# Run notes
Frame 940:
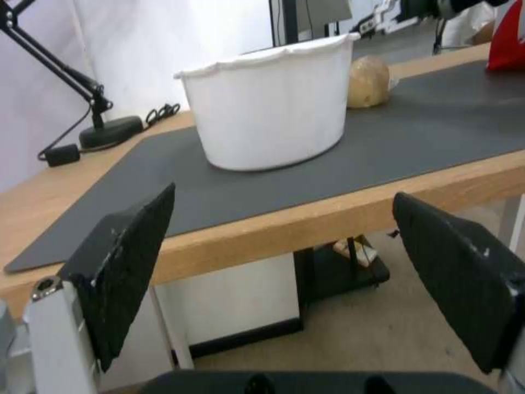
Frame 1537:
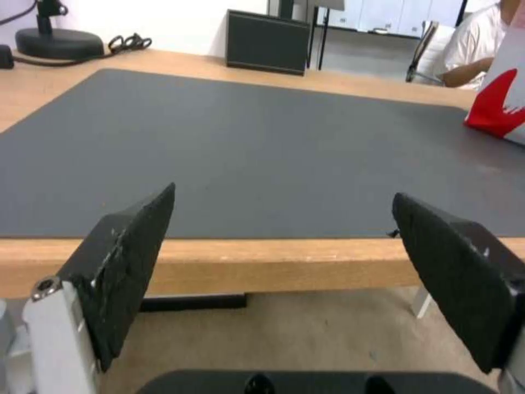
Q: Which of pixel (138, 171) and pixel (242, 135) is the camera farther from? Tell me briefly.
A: The farther one is pixel (242, 135).
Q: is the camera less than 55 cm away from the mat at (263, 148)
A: yes
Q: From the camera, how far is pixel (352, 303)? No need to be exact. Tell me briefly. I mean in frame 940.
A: Around 122 cm.
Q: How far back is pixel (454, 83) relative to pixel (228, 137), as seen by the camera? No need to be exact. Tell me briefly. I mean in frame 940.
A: 18 cm farther.
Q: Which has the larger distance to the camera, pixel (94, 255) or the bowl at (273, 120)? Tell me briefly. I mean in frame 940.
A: The bowl at (273, 120) is farther.
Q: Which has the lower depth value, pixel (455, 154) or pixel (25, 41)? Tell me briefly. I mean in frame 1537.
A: That's pixel (455, 154).
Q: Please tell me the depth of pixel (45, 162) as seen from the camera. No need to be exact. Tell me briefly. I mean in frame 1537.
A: It's 23 cm away.
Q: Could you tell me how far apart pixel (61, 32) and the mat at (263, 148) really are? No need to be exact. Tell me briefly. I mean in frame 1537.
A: About 54 cm, straight-line.
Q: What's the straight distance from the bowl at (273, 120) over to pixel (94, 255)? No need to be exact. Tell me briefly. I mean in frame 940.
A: Approximately 22 cm.
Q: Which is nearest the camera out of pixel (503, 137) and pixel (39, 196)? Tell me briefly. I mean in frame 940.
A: Pixel (503, 137) sits closer.
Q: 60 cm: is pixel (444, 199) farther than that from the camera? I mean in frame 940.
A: no
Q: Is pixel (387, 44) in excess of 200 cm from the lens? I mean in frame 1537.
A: yes
